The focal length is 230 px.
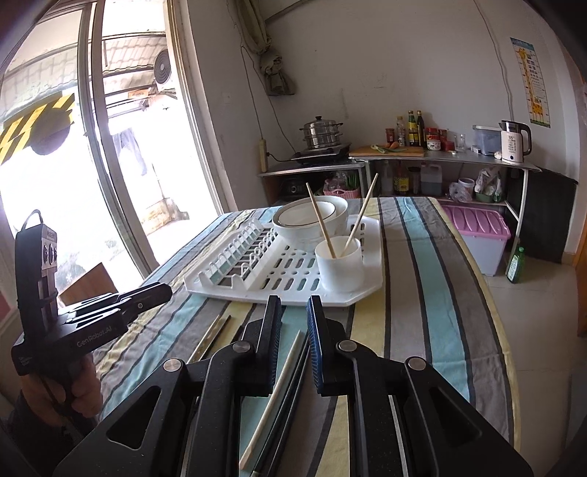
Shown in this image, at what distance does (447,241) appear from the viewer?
0.38m

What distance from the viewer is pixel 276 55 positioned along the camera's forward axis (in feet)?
4.25

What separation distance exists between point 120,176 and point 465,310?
4.231ft

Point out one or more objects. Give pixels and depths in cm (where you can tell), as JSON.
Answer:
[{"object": "striped tablecloth", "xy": [421, 293], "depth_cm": 29.0}, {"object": "drying rack", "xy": [282, 280], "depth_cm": 38.6}, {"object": "white cup", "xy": [339, 264], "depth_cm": 29.6}, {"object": "stacked bowls", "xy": [312, 219]}]

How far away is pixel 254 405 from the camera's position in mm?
203

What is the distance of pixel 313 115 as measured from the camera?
1559 mm

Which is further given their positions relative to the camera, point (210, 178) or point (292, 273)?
point (210, 178)

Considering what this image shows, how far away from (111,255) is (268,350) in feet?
3.98

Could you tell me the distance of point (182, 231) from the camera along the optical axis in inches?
119.00

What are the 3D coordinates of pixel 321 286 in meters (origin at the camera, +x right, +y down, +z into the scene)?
(0.047, 0.062, 0.349)

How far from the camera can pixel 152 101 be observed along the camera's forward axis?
87.46 inches

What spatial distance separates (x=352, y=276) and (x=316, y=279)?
79mm

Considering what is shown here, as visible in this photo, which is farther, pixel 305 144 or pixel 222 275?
pixel 305 144

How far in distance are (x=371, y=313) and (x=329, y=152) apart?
3.853ft

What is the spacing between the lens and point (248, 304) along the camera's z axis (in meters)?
0.36

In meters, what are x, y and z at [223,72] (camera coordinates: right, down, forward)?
(-0.441, -1.126, 1.090)

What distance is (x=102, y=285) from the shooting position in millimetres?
752
